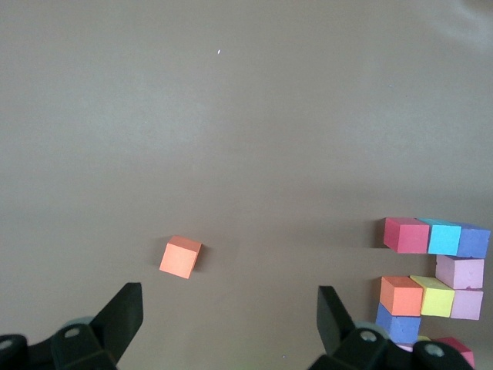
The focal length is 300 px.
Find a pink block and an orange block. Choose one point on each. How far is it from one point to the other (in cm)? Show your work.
Pink block: at (404, 234), depth ≈ 58.7 cm
Orange block: at (182, 250), depth ≈ 59.6 cm
Offset across the image ≈ 44.3 cm
Depth offset = 59.6 − 58.7 = 0.9 cm
Total distance = √(offset across the image² + depth offset²) = √(44.3² + 0.9²) = 44.3 cm
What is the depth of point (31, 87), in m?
0.610
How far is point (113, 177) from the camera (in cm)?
63.5
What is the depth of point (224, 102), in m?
0.614
